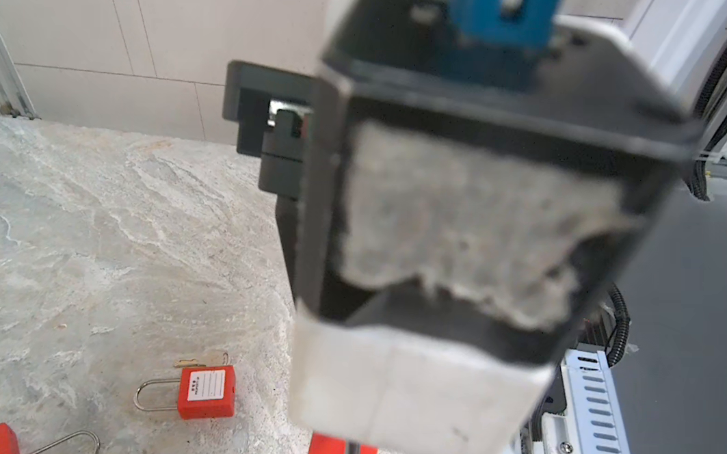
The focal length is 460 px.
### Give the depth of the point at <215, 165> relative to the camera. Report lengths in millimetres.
652

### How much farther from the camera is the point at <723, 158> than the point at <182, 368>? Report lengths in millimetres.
316

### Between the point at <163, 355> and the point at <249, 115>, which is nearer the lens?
point at <249, 115>

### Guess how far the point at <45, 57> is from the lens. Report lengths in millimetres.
727

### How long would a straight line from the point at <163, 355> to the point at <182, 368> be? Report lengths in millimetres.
26

